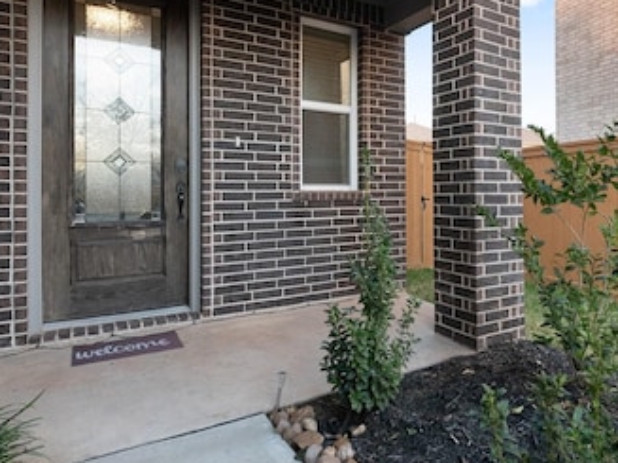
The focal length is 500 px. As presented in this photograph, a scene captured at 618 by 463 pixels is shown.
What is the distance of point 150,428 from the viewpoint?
2.39 meters

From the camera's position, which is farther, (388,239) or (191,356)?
(191,356)

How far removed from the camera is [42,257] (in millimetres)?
3601

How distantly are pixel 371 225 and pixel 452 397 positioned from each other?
0.92m

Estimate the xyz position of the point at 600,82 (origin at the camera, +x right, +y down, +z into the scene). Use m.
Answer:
(4.90, -2.52, 7.35)

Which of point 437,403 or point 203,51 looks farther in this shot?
point 203,51

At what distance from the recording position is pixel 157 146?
12.7 ft

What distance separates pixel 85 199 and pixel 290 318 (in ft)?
5.26

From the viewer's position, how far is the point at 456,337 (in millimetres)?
3182

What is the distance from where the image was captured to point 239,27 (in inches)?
154

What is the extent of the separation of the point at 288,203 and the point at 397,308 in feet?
4.10

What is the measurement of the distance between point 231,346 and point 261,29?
2.41 m

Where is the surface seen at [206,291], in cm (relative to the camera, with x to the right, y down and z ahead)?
(-68, 43, 394)

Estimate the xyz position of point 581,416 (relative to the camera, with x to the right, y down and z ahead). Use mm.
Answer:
(777, 528, 1313)

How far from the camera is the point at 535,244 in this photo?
1861 mm

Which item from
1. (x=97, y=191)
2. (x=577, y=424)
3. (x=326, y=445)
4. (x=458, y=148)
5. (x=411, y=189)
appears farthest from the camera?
(x=411, y=189)

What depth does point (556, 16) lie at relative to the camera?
8.36m

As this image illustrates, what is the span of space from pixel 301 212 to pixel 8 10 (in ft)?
7.44

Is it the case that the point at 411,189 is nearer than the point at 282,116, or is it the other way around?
the point at 282,116

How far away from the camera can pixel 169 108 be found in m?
3.86

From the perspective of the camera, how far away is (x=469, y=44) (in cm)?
298

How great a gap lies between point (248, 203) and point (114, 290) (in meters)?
1.06

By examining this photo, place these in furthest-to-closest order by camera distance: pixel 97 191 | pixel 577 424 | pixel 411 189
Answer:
pixel 411 189
pixel 97 191
pixel 577 424
